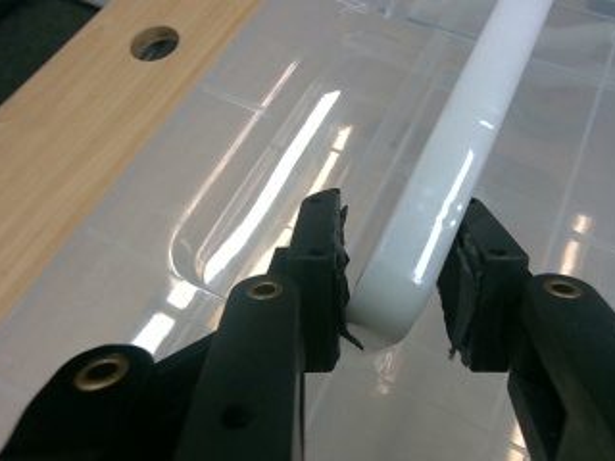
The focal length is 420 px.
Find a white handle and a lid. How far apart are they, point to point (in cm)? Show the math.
White handle: at (450, 162), depth ≈ 9.8 cm
Lid: at (612, 145), depth ≈ 34.3 cm
Offset in the image plane ≈ 19.7 cm
Depth offset = 34.3 − 9.8 = 24.5 cm
Straight-line distance = √(offset in the image plane² + depth offset²) = √(19.7² + 24.5²) = 31.4 cm
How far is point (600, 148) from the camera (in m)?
0.342
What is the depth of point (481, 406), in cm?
26.6
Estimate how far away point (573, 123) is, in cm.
35.3
